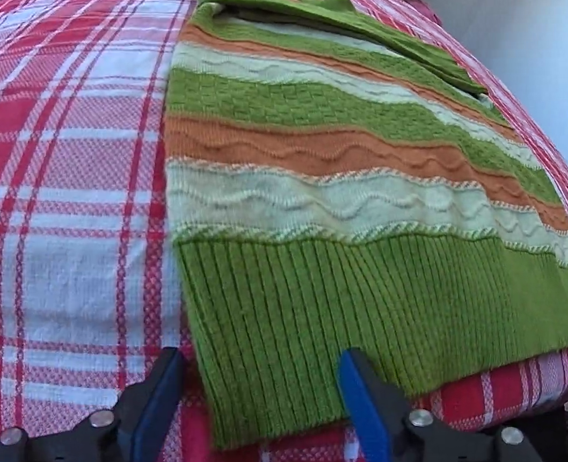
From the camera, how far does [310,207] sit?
0.477ft

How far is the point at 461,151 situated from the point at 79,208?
230 mm

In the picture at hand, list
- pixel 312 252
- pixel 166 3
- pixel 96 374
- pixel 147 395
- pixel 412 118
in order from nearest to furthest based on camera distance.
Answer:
pixel 147 395 < pixel 96 374 < pixel 312 252 < pixel 412 118 < pixel 166 3

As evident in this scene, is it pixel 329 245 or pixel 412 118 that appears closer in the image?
pixel 329 245

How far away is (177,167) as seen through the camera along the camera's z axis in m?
0.133

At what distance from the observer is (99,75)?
0.165m

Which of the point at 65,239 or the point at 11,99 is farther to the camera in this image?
the point at 11,99

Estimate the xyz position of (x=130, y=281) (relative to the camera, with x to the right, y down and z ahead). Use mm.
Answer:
(-57, 18, 112)

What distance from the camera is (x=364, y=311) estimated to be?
0.415ft

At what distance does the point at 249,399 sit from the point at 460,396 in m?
0.107

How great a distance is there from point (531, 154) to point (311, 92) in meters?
0.313

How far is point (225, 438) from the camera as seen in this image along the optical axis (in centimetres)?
9.0

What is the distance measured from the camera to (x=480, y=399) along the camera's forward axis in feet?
0.434

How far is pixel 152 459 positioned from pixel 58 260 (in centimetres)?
8.3

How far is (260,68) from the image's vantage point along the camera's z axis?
0.676 ft

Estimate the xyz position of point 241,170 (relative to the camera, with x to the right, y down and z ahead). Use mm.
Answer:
(-19, -27, 145)

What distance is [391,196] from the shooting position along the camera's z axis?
163mm

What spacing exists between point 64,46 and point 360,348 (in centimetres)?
27.9

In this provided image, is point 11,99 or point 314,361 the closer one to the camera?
point 314,361

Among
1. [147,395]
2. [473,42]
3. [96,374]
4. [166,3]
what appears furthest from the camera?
[473,42]

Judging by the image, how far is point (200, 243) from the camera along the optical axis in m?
0.119

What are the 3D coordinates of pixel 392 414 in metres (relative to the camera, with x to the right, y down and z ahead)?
(0.030, 0.048, 0.074)

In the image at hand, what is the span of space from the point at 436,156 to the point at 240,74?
135mm
